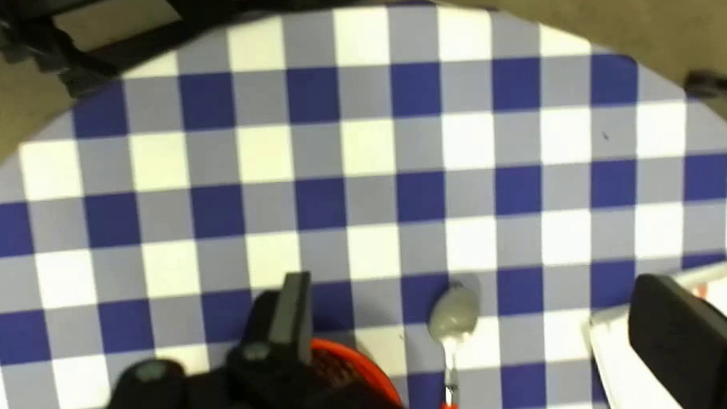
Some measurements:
(1) At what distance from the camera does the spot at (156,120) appear (centimetres)? No need to be exact. Write numbers in words.
Solution: Forty-five centimetres.
(2) Of the two, the spot at (646,17) and the spot at (650,188), which is closest to the camera?
Solution: The spot at (650,188).
(3) I'd like to know the distance between the spot at (156,120) and the spot at (646,17). Give it in centimetres. No need to be exact. Write numbers in words.
Solution: One hundred twenty-six centimetres.
(4) How far does the camera sit from the spot at (157,305) (centimetres)? No need to be exact. Write numbers in words.
Solution: Forty-seven centimetres.
